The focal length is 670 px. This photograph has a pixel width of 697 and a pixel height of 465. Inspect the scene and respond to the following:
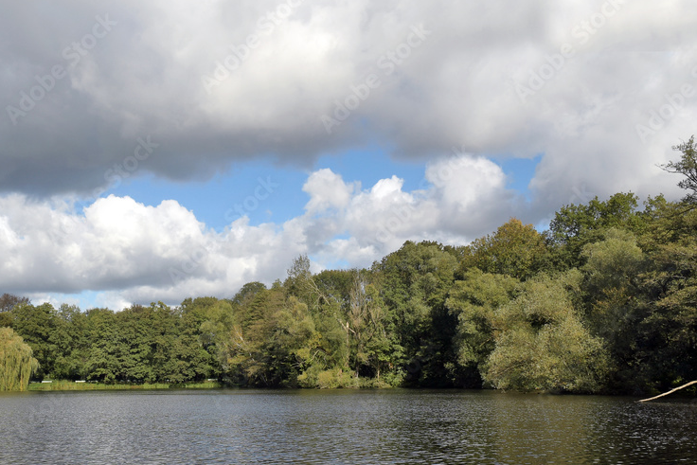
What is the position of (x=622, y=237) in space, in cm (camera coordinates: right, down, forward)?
(2854, 49, 7139)

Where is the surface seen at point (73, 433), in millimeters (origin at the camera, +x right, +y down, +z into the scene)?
(-14722, 10745, 34929)

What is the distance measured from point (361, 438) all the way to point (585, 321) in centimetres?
3954

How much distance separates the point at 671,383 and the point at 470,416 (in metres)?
28.6

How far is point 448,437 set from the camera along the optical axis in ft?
101

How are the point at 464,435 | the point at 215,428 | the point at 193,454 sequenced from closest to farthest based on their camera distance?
the point at 193,454, the point at 464,435, the point at 215,428

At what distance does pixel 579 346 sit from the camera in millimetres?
60198

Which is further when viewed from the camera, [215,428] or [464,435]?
[215,428]

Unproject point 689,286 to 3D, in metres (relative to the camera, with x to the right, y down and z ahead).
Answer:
(24.23, 3.84, 48.93)

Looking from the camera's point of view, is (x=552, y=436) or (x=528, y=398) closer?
(x=552, y=436)

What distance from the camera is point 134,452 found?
27395 mm

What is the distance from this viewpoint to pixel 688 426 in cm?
3222

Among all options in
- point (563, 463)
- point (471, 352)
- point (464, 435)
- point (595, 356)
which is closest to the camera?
point (563, 463)

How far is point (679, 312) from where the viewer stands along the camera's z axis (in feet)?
164

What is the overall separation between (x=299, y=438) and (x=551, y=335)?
37.1m

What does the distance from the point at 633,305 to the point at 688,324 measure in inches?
335

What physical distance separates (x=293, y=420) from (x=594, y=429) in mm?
18015

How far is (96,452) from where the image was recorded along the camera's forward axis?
89.7 ft

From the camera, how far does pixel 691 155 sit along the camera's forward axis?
53.9 metres

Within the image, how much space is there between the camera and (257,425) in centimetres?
3882

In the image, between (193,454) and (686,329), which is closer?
(193,454)

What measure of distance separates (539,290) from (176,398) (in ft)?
140

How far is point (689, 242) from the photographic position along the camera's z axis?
172ft
